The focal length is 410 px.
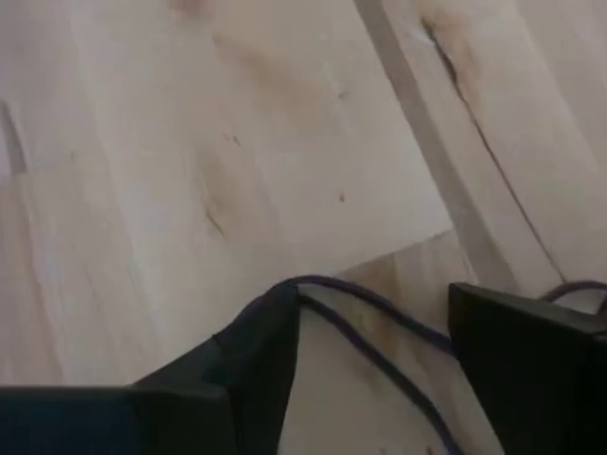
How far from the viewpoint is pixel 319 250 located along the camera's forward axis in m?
0.11

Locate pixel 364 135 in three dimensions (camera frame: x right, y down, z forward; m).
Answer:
(0.017, -0.026, 0.115)

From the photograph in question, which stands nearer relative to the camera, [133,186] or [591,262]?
[591,262]

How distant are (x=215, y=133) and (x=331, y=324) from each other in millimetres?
65

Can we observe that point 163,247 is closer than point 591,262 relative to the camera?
No

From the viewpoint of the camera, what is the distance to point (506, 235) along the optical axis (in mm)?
104

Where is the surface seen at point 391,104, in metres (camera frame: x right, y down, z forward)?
(0.025, -0.035, 0.115)

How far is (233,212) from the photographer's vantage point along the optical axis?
0.387 feet

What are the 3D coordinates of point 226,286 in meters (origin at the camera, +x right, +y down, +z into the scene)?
(-0.021, 0.016, 0.115)

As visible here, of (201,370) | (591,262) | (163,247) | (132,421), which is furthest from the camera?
(163,247)

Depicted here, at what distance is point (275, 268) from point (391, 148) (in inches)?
1.83

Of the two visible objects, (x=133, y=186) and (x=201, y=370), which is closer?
(x=201, y=370)

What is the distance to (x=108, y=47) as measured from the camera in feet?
0.44

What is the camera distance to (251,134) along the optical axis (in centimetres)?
12.1

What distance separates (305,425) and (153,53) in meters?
0.12

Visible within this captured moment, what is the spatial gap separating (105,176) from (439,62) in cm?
10.4

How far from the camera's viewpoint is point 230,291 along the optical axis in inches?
4.50

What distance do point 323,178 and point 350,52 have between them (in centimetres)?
3.9

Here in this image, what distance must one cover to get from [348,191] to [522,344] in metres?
0.06

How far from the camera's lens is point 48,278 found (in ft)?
0.41

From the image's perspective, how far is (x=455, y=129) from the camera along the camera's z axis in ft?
0.36

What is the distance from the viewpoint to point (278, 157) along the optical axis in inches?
4.66

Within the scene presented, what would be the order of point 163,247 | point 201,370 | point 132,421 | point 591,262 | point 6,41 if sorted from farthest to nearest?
1. point 6,41
2. point 163,247
3. point 591,262
4. point 201,370
5. point 132,421
